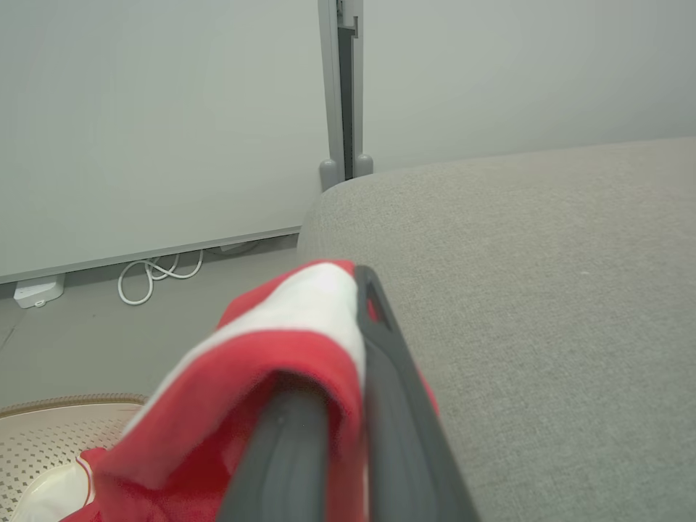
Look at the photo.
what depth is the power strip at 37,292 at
It's 31.4 in away.
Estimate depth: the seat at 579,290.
Close to 11.0 in.
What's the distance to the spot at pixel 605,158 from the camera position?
Maybe 18.4 in.
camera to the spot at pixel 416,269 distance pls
Its depth is about 12.5 in.
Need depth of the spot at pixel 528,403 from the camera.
Maybe 8.7 in.
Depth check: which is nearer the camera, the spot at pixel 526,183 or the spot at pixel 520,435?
The spot at pixel 520,435.
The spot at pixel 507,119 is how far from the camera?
Looks like 30.5 in.
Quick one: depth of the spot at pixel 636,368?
About 9.0 in from the camera.
